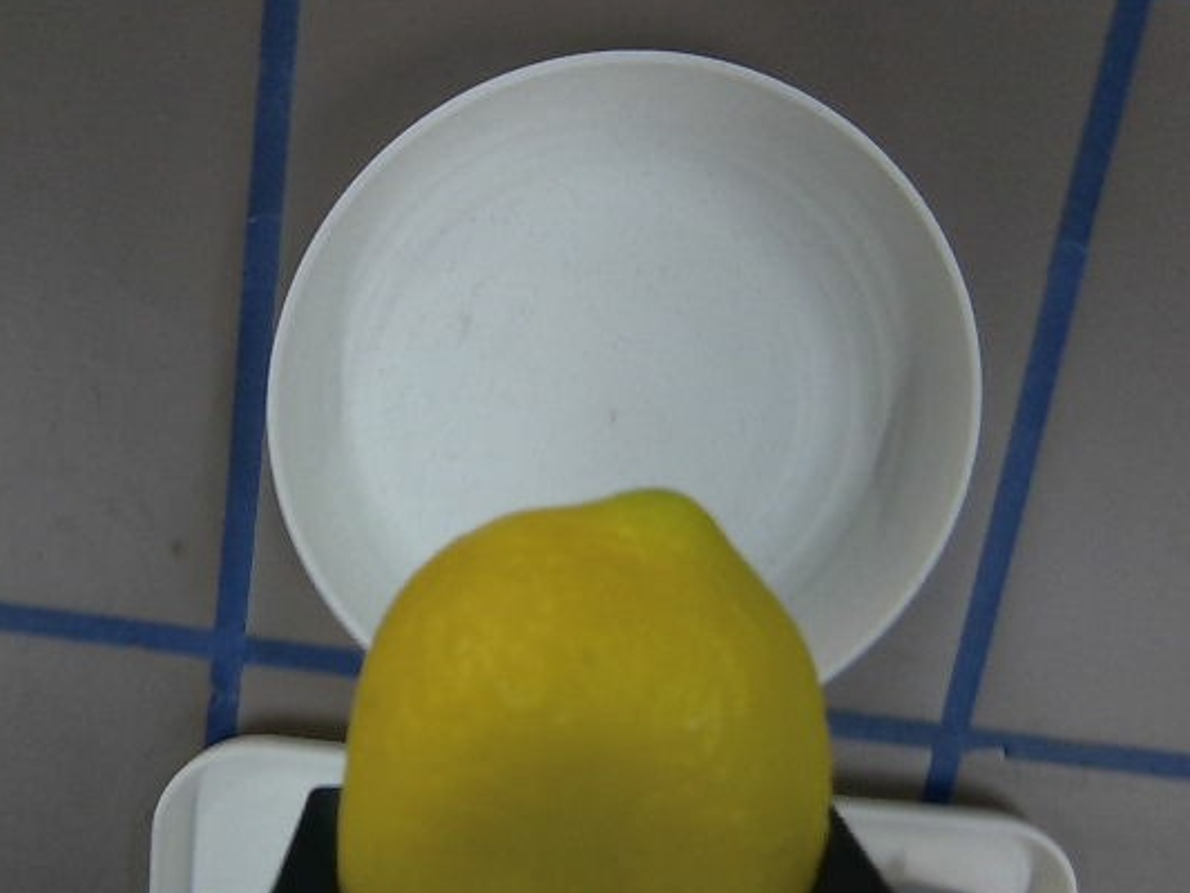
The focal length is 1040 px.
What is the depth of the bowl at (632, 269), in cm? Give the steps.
Physical span ≈ 19.5 cm
Edges: (277, 330), (978, 381)
Apparent span = √((978 − 277)² + (381 − 330)²) = 703 px
Distance = focal length × physical span / apparent span = 1040 × 19.5 / 703 = 28.8 cm
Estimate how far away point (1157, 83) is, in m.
0.29
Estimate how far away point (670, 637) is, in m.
0.13
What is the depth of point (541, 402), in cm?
31.2
